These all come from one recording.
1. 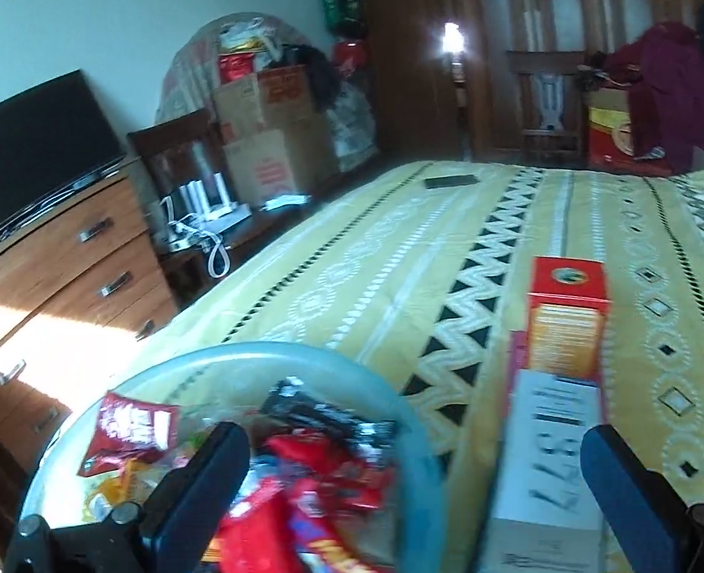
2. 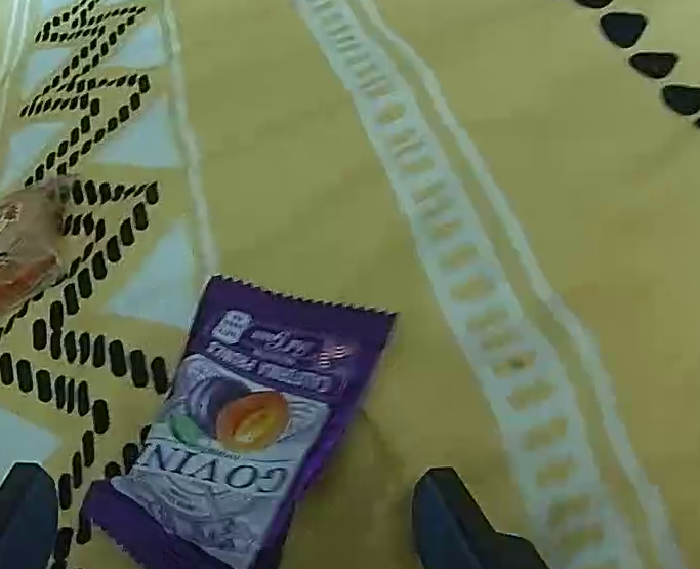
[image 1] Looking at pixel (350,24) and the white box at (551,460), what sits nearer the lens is the white box at (551,460).
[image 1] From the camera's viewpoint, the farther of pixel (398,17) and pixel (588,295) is pixel (398,17).
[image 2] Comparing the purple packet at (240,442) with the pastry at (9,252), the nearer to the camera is the purple packet.
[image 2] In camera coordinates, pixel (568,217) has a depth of 155 millimetres.
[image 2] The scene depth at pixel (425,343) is 145 millimetres.
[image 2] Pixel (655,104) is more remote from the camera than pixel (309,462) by 36 millimetres.
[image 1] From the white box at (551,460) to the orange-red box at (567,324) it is 156 millimetres.
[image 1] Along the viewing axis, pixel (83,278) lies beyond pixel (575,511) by 797 millimetres.
